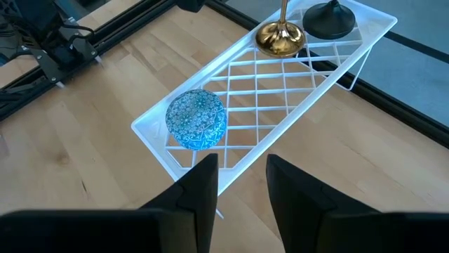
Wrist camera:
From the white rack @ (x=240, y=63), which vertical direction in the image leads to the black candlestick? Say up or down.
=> up
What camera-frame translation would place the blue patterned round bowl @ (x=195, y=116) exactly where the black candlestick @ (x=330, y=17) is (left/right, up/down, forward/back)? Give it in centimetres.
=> right by 17.1 centimeters, up by 13.4 centimeters and forward by 7.2 centimeters
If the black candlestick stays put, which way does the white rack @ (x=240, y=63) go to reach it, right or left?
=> right
